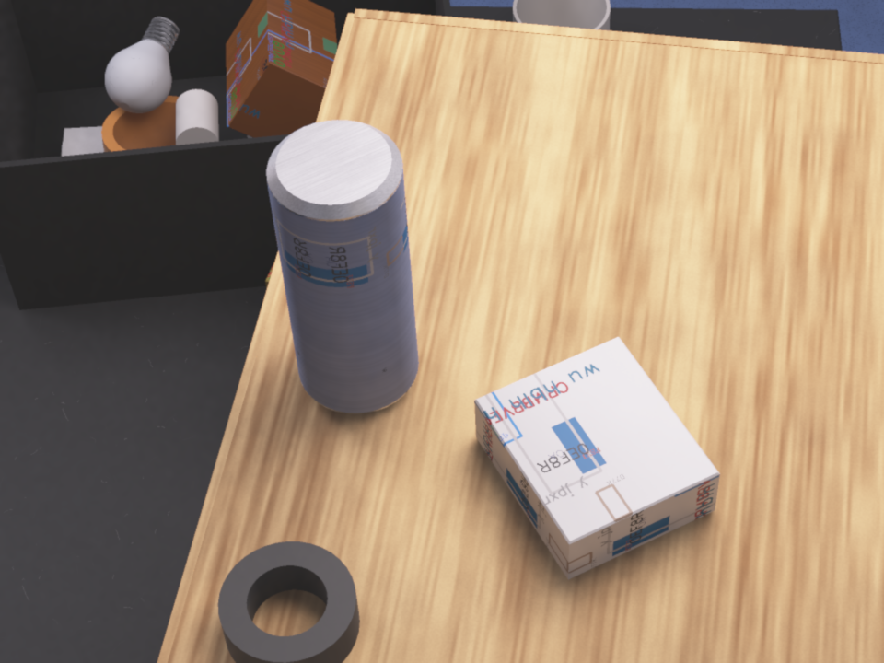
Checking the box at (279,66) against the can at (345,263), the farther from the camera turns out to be the box.
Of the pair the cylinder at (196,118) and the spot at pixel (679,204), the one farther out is the cylinder at (196,118).
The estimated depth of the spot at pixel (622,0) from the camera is 9.9 feet.
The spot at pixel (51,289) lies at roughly 5.1 feet from the camera.
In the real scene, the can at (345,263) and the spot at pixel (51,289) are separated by 2.8 feet, point to point.
